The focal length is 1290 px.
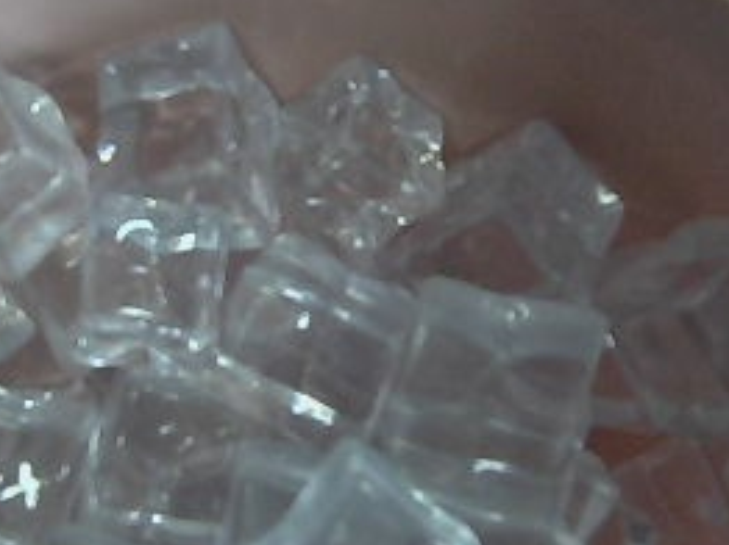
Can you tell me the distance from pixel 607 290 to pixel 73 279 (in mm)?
71

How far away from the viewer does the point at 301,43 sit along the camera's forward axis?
17.6cm

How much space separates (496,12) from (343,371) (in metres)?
0.050

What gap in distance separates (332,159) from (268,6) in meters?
0.023

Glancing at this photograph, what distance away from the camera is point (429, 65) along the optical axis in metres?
0.176

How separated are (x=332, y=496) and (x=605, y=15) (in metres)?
0.062

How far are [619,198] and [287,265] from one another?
47 mm

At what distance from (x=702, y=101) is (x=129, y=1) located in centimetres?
7.2

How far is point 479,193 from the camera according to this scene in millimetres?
177

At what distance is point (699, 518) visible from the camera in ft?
0.562

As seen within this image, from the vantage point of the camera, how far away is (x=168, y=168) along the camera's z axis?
0.568ft

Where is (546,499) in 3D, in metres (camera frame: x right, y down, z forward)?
(0.023, 0.029, 0.164)

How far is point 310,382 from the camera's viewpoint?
170 millimetres

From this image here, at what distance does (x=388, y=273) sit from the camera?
0.177 m

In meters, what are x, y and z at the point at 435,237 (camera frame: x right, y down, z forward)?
(0.010, -0.005, 0.176)

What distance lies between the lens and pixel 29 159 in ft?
0.548

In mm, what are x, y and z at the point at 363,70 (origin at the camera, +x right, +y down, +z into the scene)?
(0, -28, 179)

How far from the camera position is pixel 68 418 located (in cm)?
17.2
